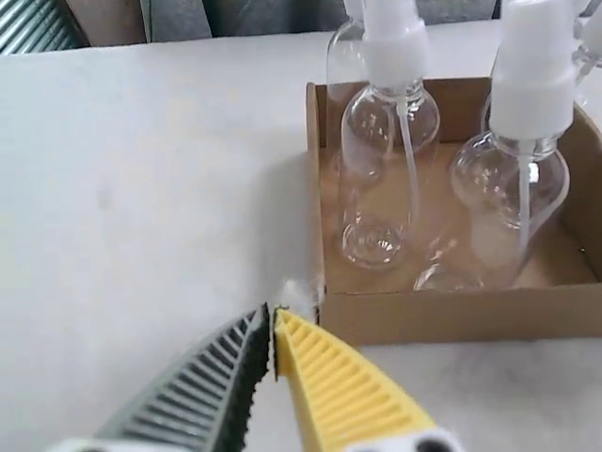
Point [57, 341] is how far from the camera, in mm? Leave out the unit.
266
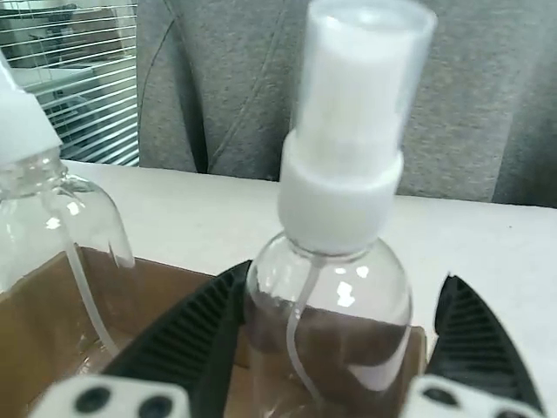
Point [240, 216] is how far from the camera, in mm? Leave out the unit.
378
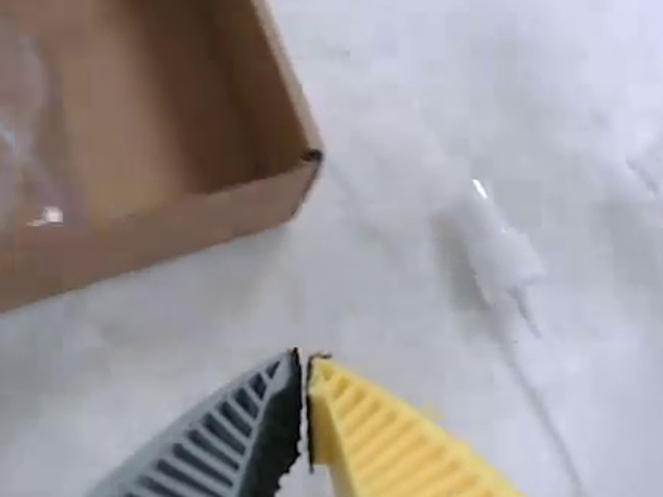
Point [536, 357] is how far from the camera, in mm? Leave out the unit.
256
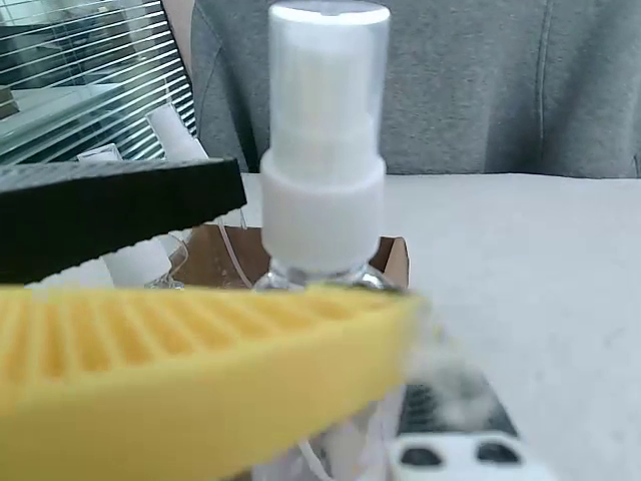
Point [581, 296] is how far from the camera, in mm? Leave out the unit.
288
